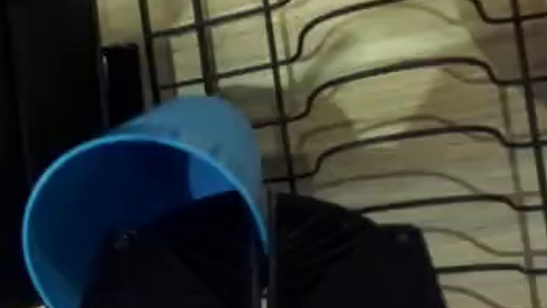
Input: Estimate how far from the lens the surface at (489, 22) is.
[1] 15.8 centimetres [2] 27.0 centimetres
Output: [2] 27.0 centimetres
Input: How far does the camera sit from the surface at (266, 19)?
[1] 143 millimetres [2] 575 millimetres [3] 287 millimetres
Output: [3] 287 millimetres
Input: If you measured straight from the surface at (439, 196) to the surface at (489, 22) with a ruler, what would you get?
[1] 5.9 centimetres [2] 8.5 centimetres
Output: [2] 8.5 centimetres
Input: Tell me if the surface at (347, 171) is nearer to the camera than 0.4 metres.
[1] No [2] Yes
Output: [2] Yes
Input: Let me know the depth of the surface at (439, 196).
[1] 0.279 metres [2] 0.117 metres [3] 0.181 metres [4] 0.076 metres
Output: [1] 0.279 metres
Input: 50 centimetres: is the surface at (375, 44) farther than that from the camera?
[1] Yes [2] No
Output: [2] No
